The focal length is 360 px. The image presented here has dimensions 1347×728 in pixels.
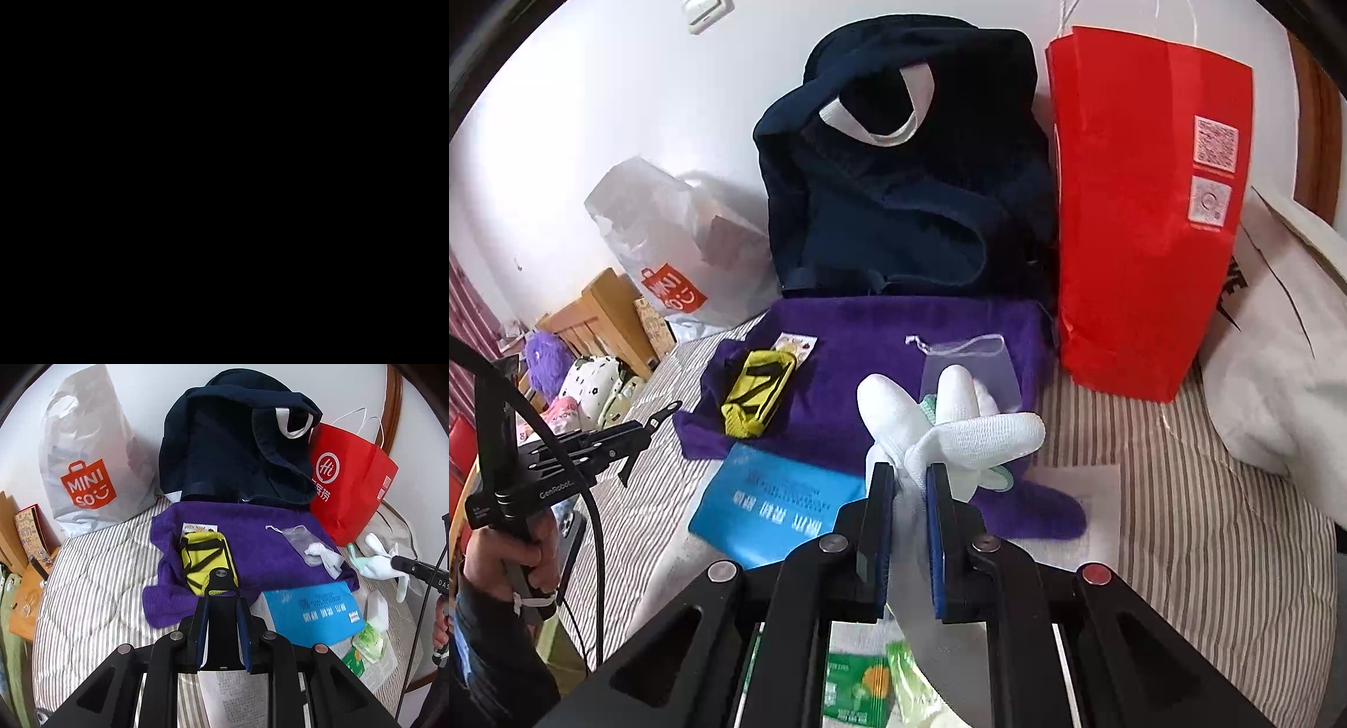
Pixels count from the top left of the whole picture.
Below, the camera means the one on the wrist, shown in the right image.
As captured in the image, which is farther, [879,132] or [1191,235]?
[879,132]

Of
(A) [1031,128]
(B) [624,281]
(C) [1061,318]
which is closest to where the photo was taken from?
(C) [1061,318]

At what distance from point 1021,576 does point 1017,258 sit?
0.300m

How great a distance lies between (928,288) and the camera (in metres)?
0.360

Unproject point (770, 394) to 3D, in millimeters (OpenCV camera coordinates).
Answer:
(-128, 30, 345)

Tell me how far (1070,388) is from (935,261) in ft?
0.661

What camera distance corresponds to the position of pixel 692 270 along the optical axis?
1.384 ft

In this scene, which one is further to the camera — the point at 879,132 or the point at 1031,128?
the point at 1031,128

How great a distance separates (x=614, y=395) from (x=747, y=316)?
2.885 feet

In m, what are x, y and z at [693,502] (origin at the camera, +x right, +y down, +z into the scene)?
(-0.212, 0.140, 0.306)

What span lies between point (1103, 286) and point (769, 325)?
38.0cm

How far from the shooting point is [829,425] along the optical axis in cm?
32.3

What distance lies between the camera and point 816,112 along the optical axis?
0.835ft

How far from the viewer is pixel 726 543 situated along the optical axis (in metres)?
0.203

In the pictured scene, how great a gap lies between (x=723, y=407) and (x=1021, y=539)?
0.309m

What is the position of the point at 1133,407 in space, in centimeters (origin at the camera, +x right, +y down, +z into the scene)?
(19.9, 3.5, 25.6)

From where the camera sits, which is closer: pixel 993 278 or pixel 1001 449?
pixel 1001 449

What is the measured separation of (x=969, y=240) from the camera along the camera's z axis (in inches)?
13.95

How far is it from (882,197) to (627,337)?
89.6 centimetres

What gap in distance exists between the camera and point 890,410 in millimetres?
140

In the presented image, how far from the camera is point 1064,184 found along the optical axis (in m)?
0.208

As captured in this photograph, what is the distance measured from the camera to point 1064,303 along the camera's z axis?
247mm

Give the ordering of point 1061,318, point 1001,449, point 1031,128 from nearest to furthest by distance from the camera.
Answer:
point 1001,449 < point 1061,318 < point 1031,128
